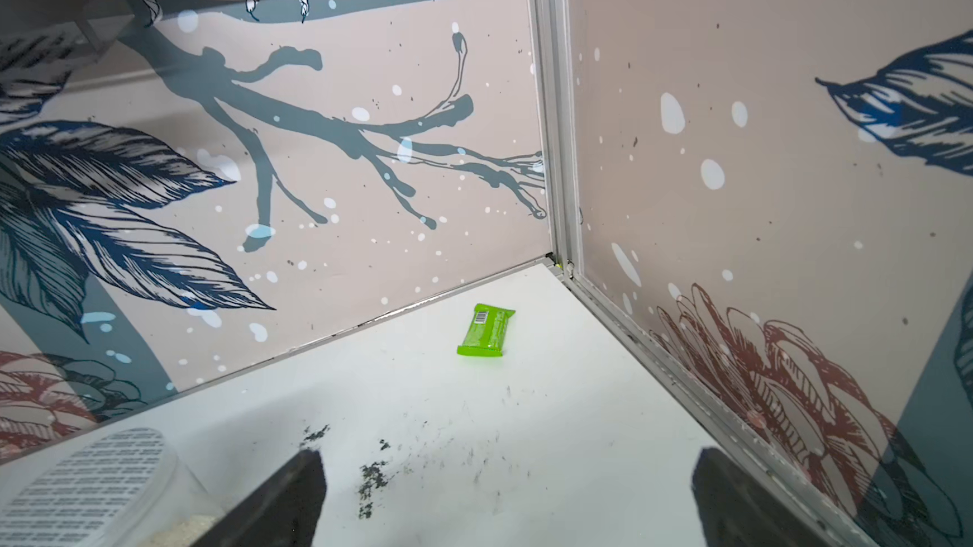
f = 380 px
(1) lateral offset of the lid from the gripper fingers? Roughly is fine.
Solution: Left: 24 cm
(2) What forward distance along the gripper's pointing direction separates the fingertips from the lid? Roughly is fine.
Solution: 6 cm
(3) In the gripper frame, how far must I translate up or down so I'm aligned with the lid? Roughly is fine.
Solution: Down: 13 cm
